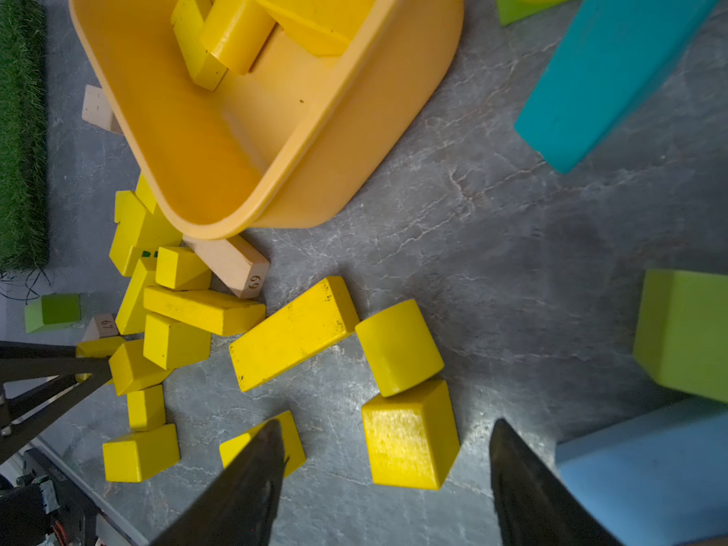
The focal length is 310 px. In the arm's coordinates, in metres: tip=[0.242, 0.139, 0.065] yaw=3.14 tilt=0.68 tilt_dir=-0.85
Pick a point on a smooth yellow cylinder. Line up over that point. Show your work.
Smooth yellow cylinder: at (240, 25)
Going straight down, the gripper lands at: (417, 408)
Gap right in the image ≈ -0.109 m
Gap up in the image ≈ 0.181 m
Image right, in the arm's axes = (cos(yaw), sin(yaw)) = (cos(3.14), sin(3.14)) = (-1.000, 0.002)
Image up, in the arm's axes = (-sin(yaw), cos(yaw)) = (-0.002, -1.000)
Move = gap right * image right + gap up * image up = -0.109 * (-1.000, 0.002) + 0.181 * (-0.002, -1.000) = (0.109, -0.181) m
Target = tip + move = (0.242, 0.139) + (0.109, -0.181) = (0.351, -0.042) m
Length of the move = sqrt(0.109^2 + (-0.181)^2) = 0.211 m
Lined up to begin with (within 0.02 m)? 0.211 >= 0.02, so no
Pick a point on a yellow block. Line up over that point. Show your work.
Yellow block: at (318, 319)
Going straight down, the gripper lands at: (417, 408)
Gap right in the image ≈ -0.060 m
Gap up in the image ≈ 0.026 m
Image right, in the arm's axes = (cos(yaw), sin(yaw)) = (cos(3.14), sin(3.14)) = (-1.000, 0.002)
Image up, in the arm's axes = (-sin(yaw), cos(yaw)) = (-0.002, -1.000)
Move = gap right * image right + gap up * image up = -0.060 * (-1.000, 0.002) + 0.026 * (-0.002, -1.000) = (0.060, -0.026) m
Target = tip + move = (0.242, 0.139) + (0.060, -0.026) = (0.302, 0.113) m
Length of the move = sqrt(0.060^2 + (-0.026)^2) = 0.065 m
Lined up to begin with (within 0.02 m)? 0.065 >= 0.02, so no
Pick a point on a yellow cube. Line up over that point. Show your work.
Yellow cube: at (139, 453)
Going straight down, the gripper lands at: (417, 408)
Gap right in the image ≈ -0.222 m
Gap up in the image ≈ -0.076 m
Image right, in the arm's axes = (cos(yaw), sin(yaw)) = (cos(3.14), sin(3.14)) = (-1.000, 0.002)
Image up, in the arm's axes = (-sin(yaw), cos(yaw)) = (-0.002, -1.000)
Move = gap right * image right + gap up * image up = -0.222 * (-1.000, 0.002) + (-0.076) * (-0.002, -1.000) = (0.222, 0.076) m
Target = tip + move = (0.242, 0.139) + (0.222, 0.076) = (0.464, 0.215) m
Length of the move = sqrt(0.222^2 + 0.076^2) = 0.235 m
Lined up to begin with (within 0.02 m)? 0.235 >= 0.02, so no
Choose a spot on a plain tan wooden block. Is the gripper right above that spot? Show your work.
Plain tan wooden block: at (230, 256)
Going straight down, the gripper lands at: (417, 408)
Gap right in the image ≈ -0.131 m
Gap up in the image ≈ 0.058 m
Image right, in the arm's axes = (cos(yaw), sin(yaw)) = (cos(3.14), sin(3.14)) = (-1.000, 0.002)
Image up, in the arm's axes = (-sin(yaw), cos(yaw)) = (-0.002, -1.000)
Move = gap right * image right + gap up * image up = -0.131 * (-1.000, 0.002) + 0.058 * (-0.002, -1.000) = (0.131, -0.058) m
Target = tip + move = (0.242, 0.139) + (0.131, -0.058) = (0.373, 0.081) m
Length of the move = sqrt(0.131^2 + (-0.058)^2) = 0.143 m
Lined up (within 0.02 m)? 0.143 >= 0.02, so no
